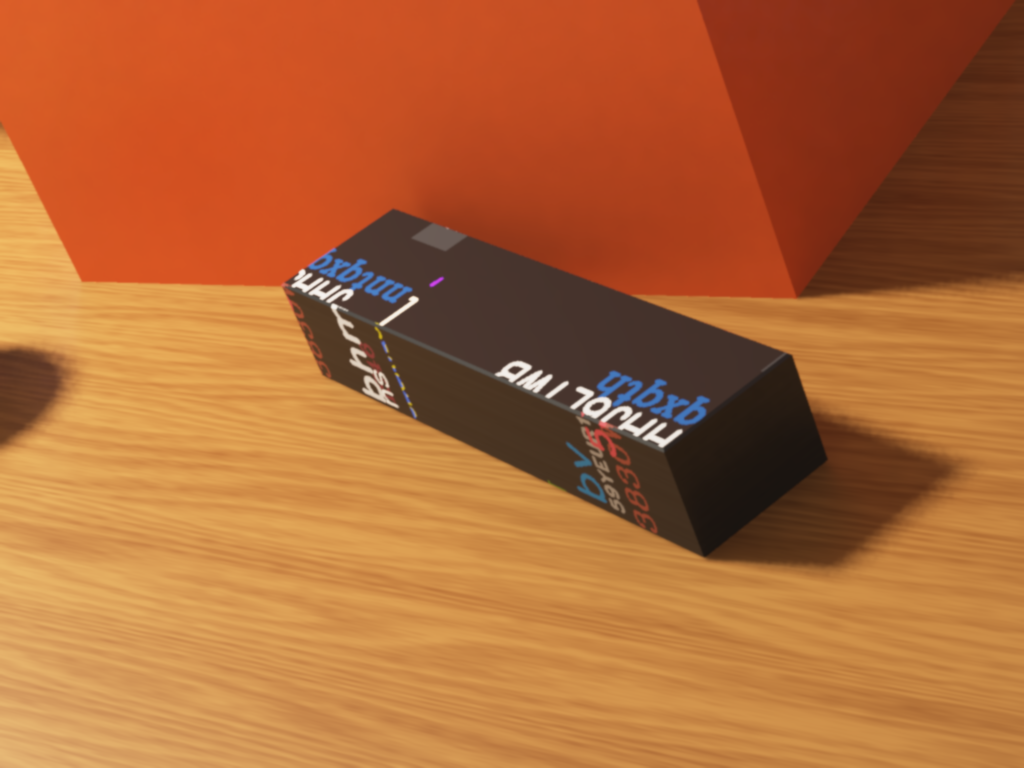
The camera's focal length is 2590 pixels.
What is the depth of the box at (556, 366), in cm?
73.8
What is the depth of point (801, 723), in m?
0.61
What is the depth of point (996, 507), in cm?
65.5
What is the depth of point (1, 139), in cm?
108.8
